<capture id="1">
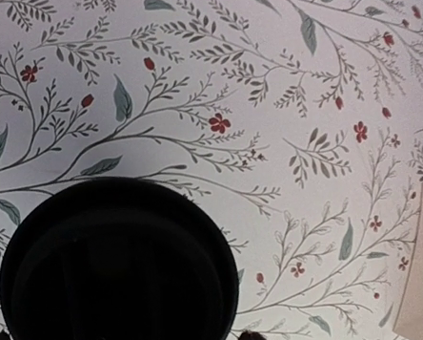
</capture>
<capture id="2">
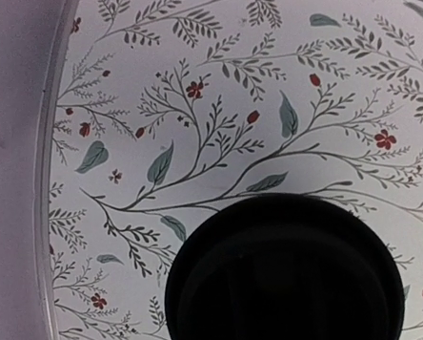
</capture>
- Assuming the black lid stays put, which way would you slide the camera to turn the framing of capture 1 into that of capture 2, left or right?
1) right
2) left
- 2
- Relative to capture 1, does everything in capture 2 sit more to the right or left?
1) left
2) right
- 2
